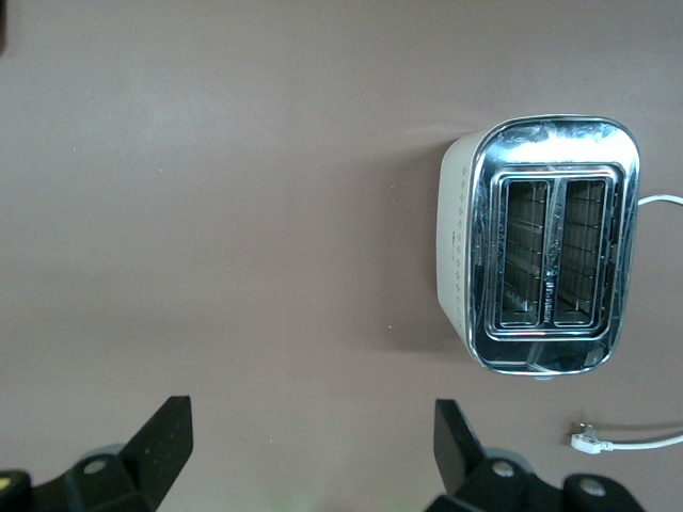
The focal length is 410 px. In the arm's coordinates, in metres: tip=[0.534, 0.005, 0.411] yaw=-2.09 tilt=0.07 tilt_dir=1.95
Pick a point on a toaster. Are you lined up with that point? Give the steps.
Toaster: pixel (537, 210)
Where the gripper would land: (347, 249)
Gap right in the image ≈ 0.188 m
Gap up in the image ≈ 0.062 m
Image right, in the arm's axes = (cos(yaw), sin(yaw)) = (cos(-2.09), sin(-2.09)) = (-0.496, -0.868)
Image up, in the arm's axes = (-sin(yaw), cos(yaw)) = (0.868, -0.496)
Move = gap right · image right + gap up · image up = 0.188 · (-0.496, -0.868) + 0.062 · (0.868, -0.496) = (-0.039, -0.194) m
New position = tip + move = (0.534, 0.005) + (-0.039, -0.194) = (0.495, -0.189) m
Distance to move = √((-0.039)² + (-0.194)²) = 0.198 m
Lined up (within 0.02 m)? 0.198 ≥ 0.02, so no
